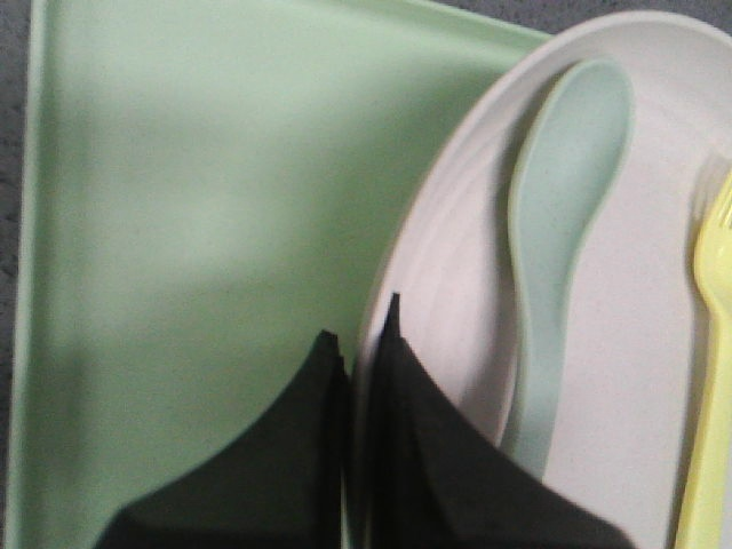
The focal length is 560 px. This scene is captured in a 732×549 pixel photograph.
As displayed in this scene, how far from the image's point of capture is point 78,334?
15.6 cm

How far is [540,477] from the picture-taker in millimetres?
167

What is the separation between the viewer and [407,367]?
10.1cm

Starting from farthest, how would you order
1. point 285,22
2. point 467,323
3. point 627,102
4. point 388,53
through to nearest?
point 388,53 → point 285,22 → point 627,102 → point 467,323

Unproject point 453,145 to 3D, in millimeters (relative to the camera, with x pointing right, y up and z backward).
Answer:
(21, 25, -134)

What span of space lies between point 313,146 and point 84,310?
0.305 feet

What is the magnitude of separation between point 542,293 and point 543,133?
4.8 centimetres

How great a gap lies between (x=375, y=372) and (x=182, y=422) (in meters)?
0.084

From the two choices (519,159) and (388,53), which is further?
(388,53)

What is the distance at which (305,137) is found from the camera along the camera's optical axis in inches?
7.99

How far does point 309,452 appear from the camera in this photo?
7.2 cm

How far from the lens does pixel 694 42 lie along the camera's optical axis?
168 millimetres

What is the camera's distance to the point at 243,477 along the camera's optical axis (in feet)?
0.214

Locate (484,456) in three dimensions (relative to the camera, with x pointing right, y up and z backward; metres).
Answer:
(0.015, -0.027, -0.074)

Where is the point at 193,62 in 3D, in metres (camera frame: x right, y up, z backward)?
(-0.057, 0.062, -0.187)

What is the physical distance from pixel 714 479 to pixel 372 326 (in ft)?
0.532

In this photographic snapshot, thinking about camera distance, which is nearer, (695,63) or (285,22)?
(695,63)

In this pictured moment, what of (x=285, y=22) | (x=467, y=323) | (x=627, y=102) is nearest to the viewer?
(x=467, y=323)

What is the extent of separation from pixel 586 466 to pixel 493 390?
0.155ft

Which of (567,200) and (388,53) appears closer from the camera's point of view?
(567,200)

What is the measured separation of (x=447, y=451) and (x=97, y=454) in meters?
0.120

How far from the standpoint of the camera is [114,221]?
0.546 feet

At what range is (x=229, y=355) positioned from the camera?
17.7 cm
